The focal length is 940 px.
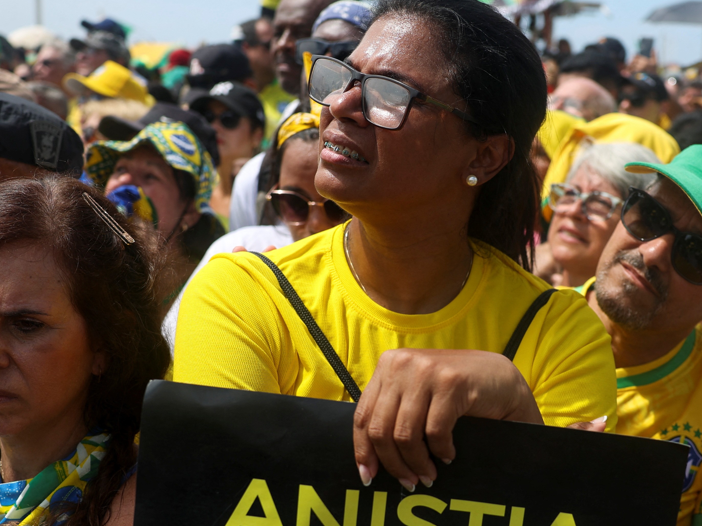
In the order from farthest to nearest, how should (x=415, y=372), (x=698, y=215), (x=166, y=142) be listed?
(x=166, y=142) → (x=698, y=215) → (x=415, y=372)

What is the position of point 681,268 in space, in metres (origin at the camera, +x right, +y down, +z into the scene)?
(0.90, 0.01, 2.48)

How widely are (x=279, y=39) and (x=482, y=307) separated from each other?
4.41 meters

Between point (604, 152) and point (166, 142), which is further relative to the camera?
point (166, 142)

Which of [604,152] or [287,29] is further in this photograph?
[287,29]

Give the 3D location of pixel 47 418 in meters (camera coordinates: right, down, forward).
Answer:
(-0.59, 0.31, 1.90)

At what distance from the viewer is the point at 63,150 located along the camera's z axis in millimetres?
3318

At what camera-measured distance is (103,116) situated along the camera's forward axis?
5.65 m

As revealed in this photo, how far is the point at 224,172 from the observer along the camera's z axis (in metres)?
6.83

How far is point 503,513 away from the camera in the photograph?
4.44 ft

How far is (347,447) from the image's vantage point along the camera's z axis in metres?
1.35

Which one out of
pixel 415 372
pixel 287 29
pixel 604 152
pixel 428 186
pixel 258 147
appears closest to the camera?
pixel 415 372

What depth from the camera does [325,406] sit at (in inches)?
53.7

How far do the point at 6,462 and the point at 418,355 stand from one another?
1.05m

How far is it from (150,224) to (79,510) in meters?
1.17

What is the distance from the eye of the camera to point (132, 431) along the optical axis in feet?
6.48

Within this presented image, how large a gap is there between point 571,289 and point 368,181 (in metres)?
0.49

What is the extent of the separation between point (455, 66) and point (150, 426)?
0.84 metres

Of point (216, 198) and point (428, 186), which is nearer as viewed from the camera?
point (428, 186)

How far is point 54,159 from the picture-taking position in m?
3.26

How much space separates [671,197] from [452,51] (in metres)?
1.11

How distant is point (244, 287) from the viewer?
1692mm

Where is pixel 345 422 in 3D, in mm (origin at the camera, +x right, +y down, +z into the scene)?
(-7, 231, 1349)
